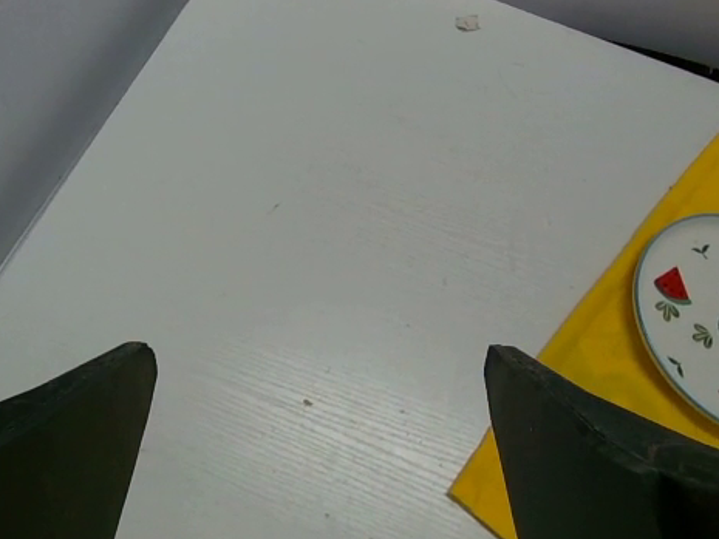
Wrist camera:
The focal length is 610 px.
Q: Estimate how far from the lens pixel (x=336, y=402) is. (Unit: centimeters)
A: 44.8 centimeters
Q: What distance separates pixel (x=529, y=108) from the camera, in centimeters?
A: 60.9 centimeters
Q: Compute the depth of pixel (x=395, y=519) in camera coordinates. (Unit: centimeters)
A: 41.6 centimeters
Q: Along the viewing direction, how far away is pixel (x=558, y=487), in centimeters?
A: 10.1 centimeters
